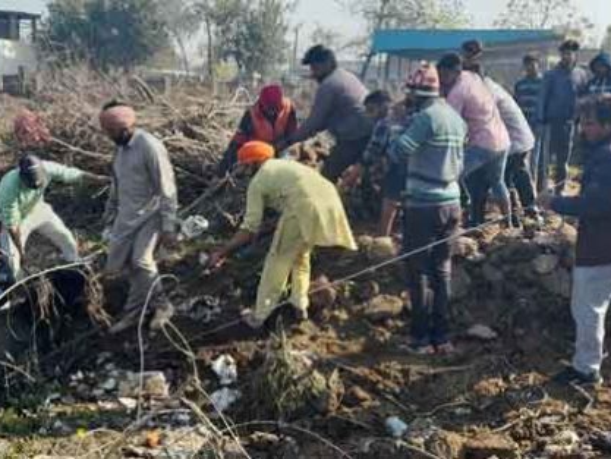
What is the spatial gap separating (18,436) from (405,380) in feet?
7.42

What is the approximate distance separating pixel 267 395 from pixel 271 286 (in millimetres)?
833

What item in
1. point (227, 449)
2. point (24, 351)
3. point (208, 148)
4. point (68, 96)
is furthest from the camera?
point (68, 96)

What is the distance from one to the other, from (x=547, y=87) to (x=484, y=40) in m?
15.2

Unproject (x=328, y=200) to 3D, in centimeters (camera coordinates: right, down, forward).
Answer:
(15, -19, 487)

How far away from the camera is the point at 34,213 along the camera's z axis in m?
5.76

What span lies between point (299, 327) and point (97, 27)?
109 ft

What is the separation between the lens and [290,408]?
4.31 meters

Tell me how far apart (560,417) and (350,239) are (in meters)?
1.60

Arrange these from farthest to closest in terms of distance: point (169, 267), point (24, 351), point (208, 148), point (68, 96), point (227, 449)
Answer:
1. point (68, 96)
2. point (208, 148)
3. point (169, 267)
4. point (24, 351)
5. point (227, 449)

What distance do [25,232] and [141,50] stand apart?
106 ft

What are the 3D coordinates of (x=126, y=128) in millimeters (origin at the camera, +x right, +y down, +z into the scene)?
(-1192, -674, 5033)

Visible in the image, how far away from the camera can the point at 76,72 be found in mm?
10623

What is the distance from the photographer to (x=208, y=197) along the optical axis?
7.44 m

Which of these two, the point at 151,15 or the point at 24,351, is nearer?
the point at 24,351

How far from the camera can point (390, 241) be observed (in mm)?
5754

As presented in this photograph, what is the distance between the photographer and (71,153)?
28.2 ft

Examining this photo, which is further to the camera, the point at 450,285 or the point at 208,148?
the point at 208,148

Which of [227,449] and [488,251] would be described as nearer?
[227,449]

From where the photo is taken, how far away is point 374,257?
18.7 feet

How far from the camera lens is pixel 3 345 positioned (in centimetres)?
487

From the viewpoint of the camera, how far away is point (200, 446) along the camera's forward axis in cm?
408

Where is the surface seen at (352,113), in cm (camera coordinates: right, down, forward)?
(37, -93, 616)
